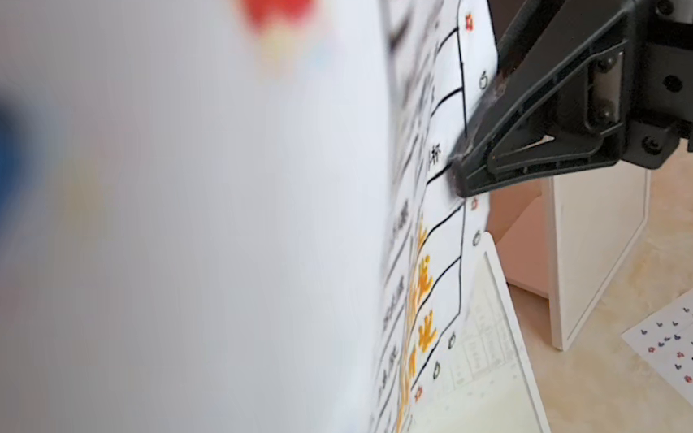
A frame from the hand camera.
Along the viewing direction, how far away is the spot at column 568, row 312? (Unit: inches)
22.1 in
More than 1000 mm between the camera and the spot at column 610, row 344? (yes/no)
no
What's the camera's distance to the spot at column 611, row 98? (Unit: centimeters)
18.4 cm
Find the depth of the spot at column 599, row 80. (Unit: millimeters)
183 mm
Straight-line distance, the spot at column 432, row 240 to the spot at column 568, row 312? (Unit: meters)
0.451 m
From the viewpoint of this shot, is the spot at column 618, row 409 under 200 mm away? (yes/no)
no
